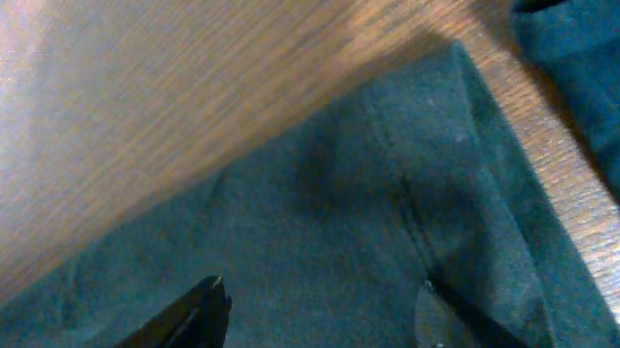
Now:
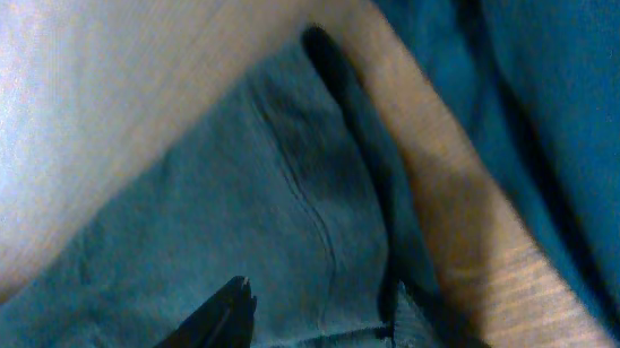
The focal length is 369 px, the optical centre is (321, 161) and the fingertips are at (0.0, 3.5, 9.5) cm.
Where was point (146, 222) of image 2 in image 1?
[173, 254]
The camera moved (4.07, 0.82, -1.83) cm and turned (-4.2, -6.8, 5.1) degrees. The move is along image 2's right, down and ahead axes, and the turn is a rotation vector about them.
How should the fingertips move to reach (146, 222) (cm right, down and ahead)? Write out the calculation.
Match in image 1: (173, 254)
Lens distortion: small
Corrected for the turn = (173, 254) rotated by (4.2, 6.8, -5.1) degrees = (231, 233)
Parallax in x = 231 - 146 = 85 px
Pixels from centre = 231 - 321 = -90 px
Depth = (focal length * move right - pixels from centre * move ahead) / parallax = (369 * 4.07 - (-90) * (-1.83)) / 85 = (1501.83 - 164.7) / 85 = 1337.13 / 85 = 15.7 cm
Right of the camera = (x - centre x) * depth / focal length = (146 - 321) * 15.7 / 369 = -7.4 cm
Down from the camera = (y - centre y) * depth / focal length = (222 - 161) * 15.7 / 369 = 2.6 cm
From the fingertips = (right, down, depth) - fingertips = (-7.4, 2.6, 15.7) - (0.0, 3.5, 9.5) = (-7.4, -0.9, 6.2) cm
Between the fingers? no
